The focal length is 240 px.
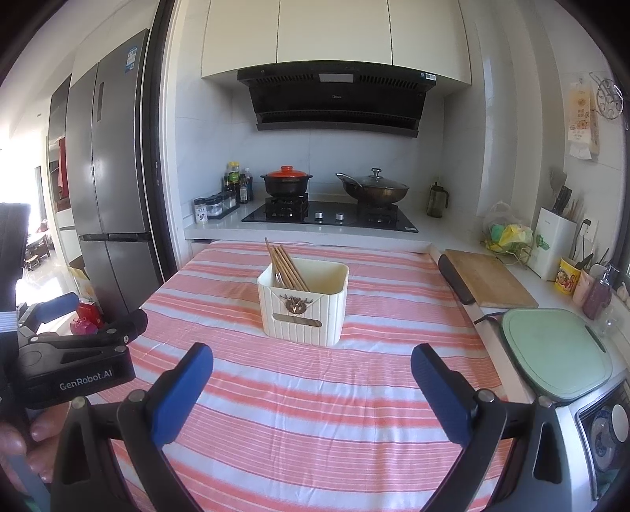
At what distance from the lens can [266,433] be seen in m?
0.29

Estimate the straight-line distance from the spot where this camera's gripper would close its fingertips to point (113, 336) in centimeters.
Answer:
12.4

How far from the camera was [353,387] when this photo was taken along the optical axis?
14.68 inches

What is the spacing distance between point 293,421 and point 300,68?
1.18 metres

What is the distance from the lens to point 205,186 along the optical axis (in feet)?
3.51

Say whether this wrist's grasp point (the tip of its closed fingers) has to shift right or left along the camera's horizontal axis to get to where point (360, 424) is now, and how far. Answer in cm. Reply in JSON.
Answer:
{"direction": "right", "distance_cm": 7.4}

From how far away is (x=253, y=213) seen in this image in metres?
1.10

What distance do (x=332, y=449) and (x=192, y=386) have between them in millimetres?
280

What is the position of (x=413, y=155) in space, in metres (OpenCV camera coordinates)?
(0.587, -0.667, 1.179)

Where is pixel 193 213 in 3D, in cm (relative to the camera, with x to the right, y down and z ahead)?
(-54.4, -27.0, 100.1)

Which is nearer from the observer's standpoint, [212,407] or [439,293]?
[212,407]

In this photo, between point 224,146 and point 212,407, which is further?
point 224,146

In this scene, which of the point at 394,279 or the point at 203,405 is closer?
the point at 203,405

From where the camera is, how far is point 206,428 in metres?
0.29

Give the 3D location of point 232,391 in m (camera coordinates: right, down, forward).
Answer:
(-0.133, 0.201, 0.358)

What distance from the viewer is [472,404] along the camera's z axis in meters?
0.07

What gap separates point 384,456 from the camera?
0.26 m

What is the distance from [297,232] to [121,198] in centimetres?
87.7

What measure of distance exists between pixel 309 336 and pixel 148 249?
0.94 meters

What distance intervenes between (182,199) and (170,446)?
0.94 meters

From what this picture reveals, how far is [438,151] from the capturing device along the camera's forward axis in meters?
1.13

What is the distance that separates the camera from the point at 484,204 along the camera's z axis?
0.80 metres

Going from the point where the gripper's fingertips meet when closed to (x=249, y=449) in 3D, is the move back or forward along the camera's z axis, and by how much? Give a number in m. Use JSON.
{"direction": "forward", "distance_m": 0.137}

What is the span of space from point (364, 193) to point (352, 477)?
974mm

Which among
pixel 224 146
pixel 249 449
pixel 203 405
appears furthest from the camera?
pixel 224 146

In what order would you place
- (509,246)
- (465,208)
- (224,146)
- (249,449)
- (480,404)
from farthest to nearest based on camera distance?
(224,146), (465,208), (509,246), (249,449), (480,404)

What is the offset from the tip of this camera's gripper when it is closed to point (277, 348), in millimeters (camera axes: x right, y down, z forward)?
(-66, 112, 323)
